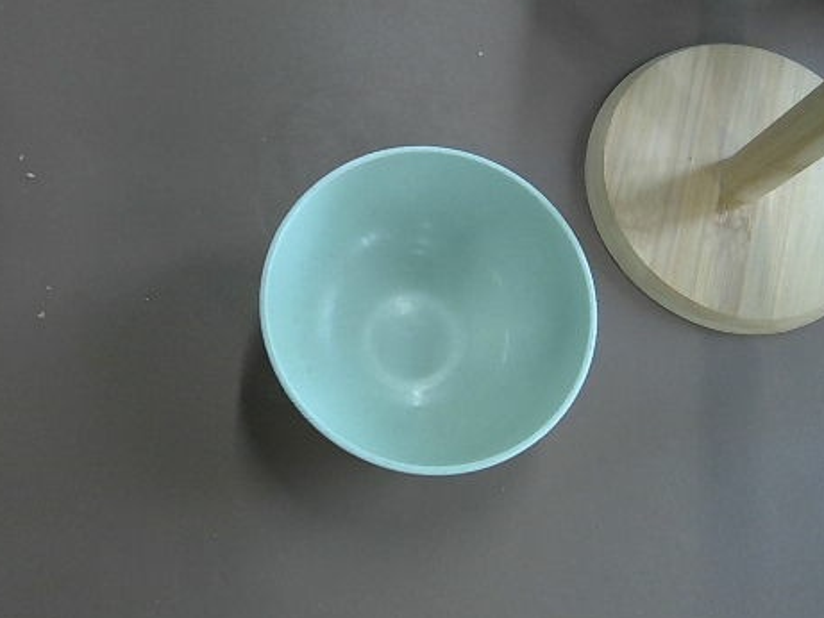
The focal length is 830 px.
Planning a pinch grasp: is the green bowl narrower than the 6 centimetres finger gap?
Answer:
No.
